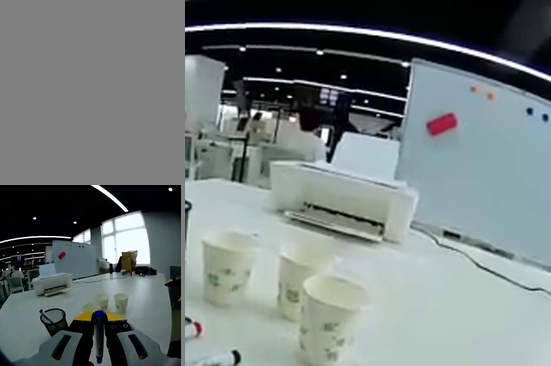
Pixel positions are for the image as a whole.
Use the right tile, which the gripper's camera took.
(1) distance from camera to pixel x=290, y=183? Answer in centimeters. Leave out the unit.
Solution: 95.2
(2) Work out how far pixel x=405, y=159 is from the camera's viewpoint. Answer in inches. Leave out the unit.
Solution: 49.4
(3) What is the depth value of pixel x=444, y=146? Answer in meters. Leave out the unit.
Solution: 1.236
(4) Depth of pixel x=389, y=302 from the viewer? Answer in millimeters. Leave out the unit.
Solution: 533
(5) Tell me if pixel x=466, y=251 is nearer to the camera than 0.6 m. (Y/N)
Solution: N.
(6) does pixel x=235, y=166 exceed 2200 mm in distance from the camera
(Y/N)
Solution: Y.
